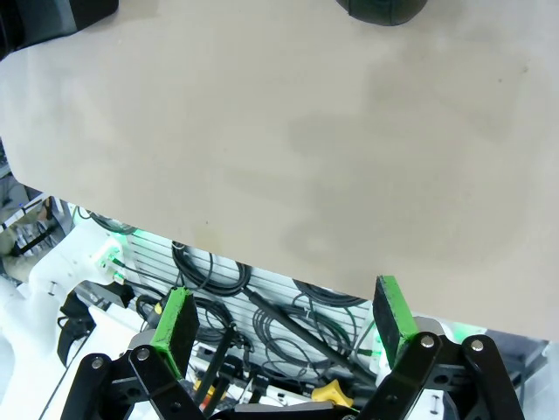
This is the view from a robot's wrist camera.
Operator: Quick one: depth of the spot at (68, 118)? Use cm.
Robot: The spot at (68, 118) sits about 38.6 centimeters away.
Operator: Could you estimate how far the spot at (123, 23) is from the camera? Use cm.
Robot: It's about 27.6 centimeters away.
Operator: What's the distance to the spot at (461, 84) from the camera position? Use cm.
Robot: 20.9 centimeters from the camera.
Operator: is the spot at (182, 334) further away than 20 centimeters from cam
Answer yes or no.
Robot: no
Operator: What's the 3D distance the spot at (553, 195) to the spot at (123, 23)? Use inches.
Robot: Just about 18.8 inches.
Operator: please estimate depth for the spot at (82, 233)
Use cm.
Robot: 70.4 centimeters, roughly.
